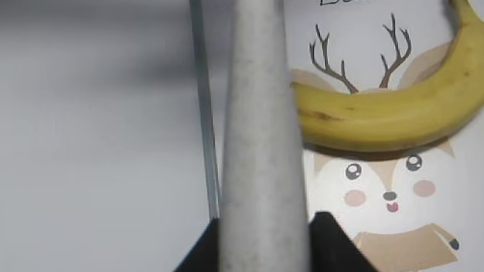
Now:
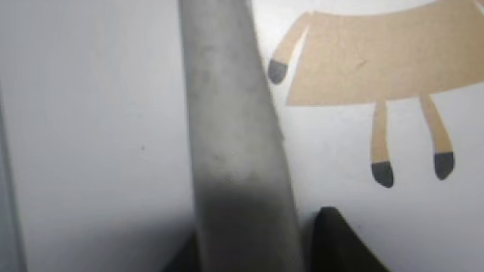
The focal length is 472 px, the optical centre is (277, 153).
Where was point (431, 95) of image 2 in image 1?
[418, 271]
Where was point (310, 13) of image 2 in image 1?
[362, 232]
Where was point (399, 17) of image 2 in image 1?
[401, 235]
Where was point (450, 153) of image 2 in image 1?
out of view
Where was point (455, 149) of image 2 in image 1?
out of view
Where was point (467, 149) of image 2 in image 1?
out of view
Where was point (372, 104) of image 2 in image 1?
out of view
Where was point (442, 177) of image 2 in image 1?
out of view
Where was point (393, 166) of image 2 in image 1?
out of view
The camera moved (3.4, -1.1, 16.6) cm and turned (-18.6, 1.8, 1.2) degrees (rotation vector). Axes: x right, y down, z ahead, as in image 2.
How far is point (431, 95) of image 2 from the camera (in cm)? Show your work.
Same point in image 1: (418, 271)
Lens distortion: small
With the camera's turn undone = (418, 271) rotated by (18.6, -1.8, -1.2) degrees = (399, 112)
Disparity in x = 399 - 431 = -32 px
Pixels from centre = 399 - 277 = 122 px
Depth = (focal length * move right - pixels from centre * move ahead) / disparity = (472 * 3.4 - 122 * 16.6) / (-32) = (1604.8 - 2025.2) / (-32) = -420.4 / (-32) = 13.1 cm
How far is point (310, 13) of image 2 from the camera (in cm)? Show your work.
Same point in image 1: (362, 232)
Lens distortion: small
With the camera's turn undone = (362, 232) rotated by (18.6, -1.8, -1.2) degrees = (347, 76)
Disparity in y = 76 - 13 = 63 px
Pixels from centre = 76 - 153 = -77 px
Depth = (focal length * move down - pixels from centre * move ahead) / disparity = (472 * (-1.1) - (-77) * 16.6) / 63 = (-519.2 - (-1278.2)) / 63 = 759 / 63 = 12.0 cm
